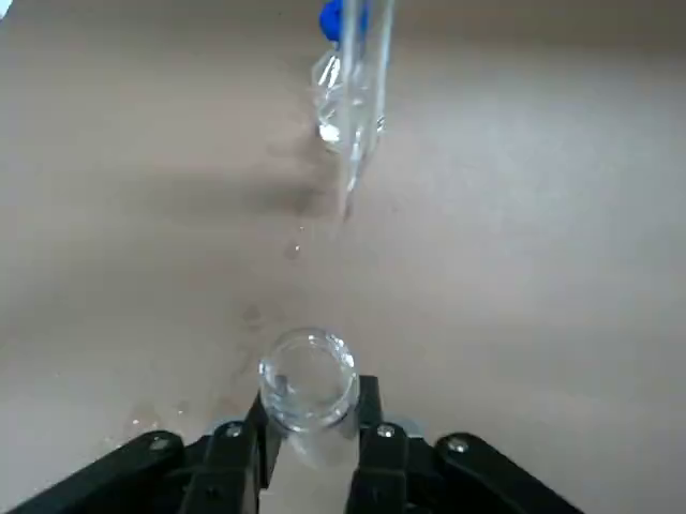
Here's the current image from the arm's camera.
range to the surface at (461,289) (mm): 301
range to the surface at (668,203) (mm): 322
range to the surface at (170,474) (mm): 99
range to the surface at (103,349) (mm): 294
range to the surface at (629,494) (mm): 243
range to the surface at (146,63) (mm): 415
